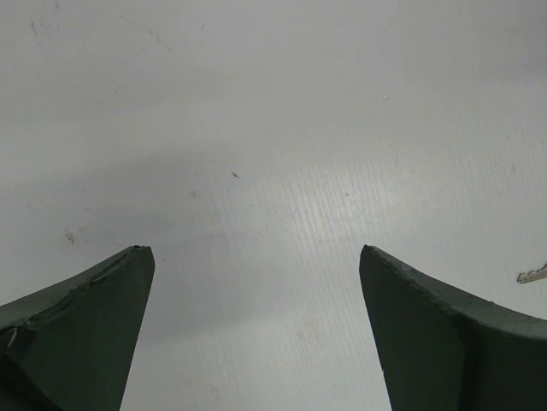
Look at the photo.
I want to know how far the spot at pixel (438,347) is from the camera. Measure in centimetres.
It's 8.5 centimetres away.

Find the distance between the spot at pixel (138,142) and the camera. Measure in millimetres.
The spot at pixel (138,142) sits about 276 millimetres away.

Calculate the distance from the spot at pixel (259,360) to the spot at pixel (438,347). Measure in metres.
0.223 metres or so.

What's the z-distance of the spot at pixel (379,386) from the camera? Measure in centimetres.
Looks like 29.3 centimetres.

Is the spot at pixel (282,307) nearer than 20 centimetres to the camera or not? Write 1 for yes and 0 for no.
0

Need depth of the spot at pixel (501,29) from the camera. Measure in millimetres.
Estimated at 297 millimetres.

